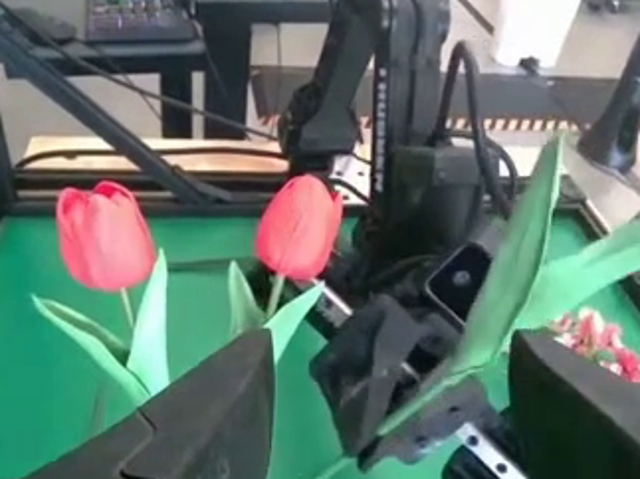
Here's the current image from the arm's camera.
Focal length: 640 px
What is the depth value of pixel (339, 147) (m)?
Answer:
about 0.709 m
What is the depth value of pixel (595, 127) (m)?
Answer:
about 2.863 m
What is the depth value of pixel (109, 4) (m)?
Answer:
about 1.052 m
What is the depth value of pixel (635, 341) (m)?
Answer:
about 0.690 m
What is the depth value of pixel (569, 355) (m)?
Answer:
about 0.092 m
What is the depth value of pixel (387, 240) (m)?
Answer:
about 0.414 m
